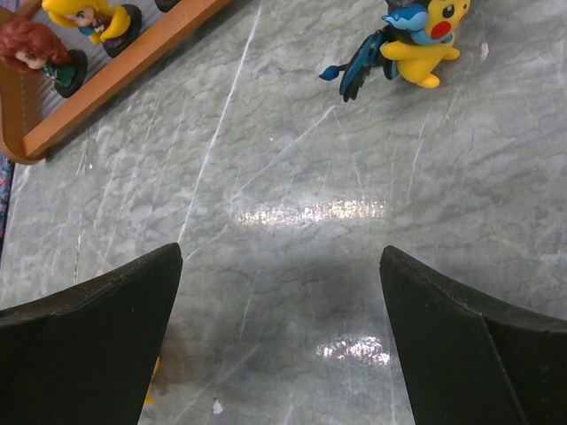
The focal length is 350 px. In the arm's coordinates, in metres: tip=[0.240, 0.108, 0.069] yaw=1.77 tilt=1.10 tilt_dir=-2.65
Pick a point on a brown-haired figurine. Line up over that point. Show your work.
Brown-haired figurine: pixel (32, 49)
Where the gripper would land: (335, 256)
Error right in the picture: about -0.228 m
Error up in the picture: about 0.165 m
Picture right, in the arm's axes = (cos(yaw), sin(yaw)) = (cos(1.77), sin(1.77)) = (-0.198, 0.980)
Picture up, in the arm's axes = (-sin(yaw), cos(yaw)) = (-0.980, -0.198)
Move = error right * picture right + error up * picture up = -0.228 * (-0.198, 0.980) + 0.165 * (-0.980, -0.198) = (-0.117, -0.256) m
New position = tip + move = (0.240, 0.108) + (-0.117, -0.256) = (0.123, -0.148) m
Length of the move = sqrt((-0.117)^2 + (-0.256)^2) = 0.281 m
Lined up before the move (within 0.02 m)? 0.281 >= 0.02, so no
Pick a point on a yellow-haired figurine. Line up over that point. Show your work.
Yellow-haired figurine: pixel (115, 26)
Where the gripper would land: (335, 256)
Error right in the picture: about -0.157 m
Error up in the picture: about 0.176 m
Picture right, in the arm's axes = (cos(yaw), sin(yaw)) = (cos(1.77), sin(1.77)) = (-0.198, 0.980)
Picture up, in the arm's axes = (-sin(yaw), cos(yaw)) = (-0.980, -0.198)
Move = error right * picture right + error up * picture up = -0.157 * (-0.198, 0.980) + 0.176 * (-0.980, -0.198) = (-0.141, -0.189) m
New position = tip + move = (0.240, 0.108) + (-0.141, -0.189) = (0.099, -0.081) m
Length of the move = sqrt((-0.141)^2 + (-0.189)^2) = 0.236 m
Lined up before the move (within 0.02 m)? 0.236 >= 0.02, so no
